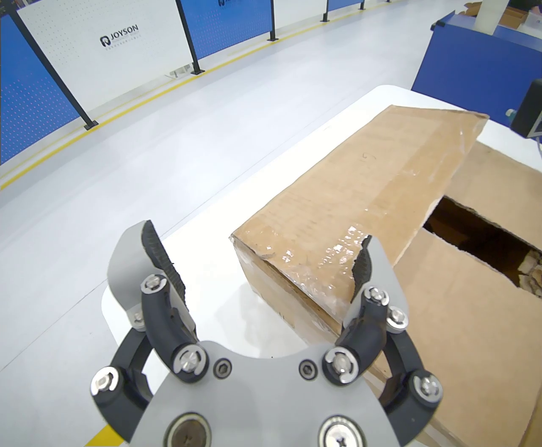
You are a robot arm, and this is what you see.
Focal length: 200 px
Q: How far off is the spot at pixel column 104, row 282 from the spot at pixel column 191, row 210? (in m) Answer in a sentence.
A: A string stretched from the spot at pixel column 191, row 210 to the spot at pixel column 104, row 282 would measure 0.61 meters.
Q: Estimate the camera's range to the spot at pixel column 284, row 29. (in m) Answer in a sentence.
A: Along the camera's viewing axis, the spot at pixel column 284, row 29 is 3.08 meters out.
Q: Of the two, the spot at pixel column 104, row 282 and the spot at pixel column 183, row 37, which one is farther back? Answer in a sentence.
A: For the spot at pixel column 104, row 282 versus the spot at pixel column 183, row 37, the deeper object is the spot at pixel column 183, row 37.
